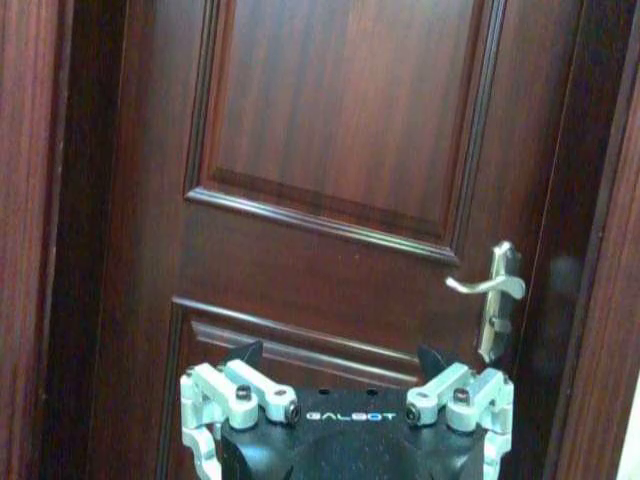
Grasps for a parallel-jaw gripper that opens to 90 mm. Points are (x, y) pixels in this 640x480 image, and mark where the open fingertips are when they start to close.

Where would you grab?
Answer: [[475, 297], [477, 268]]

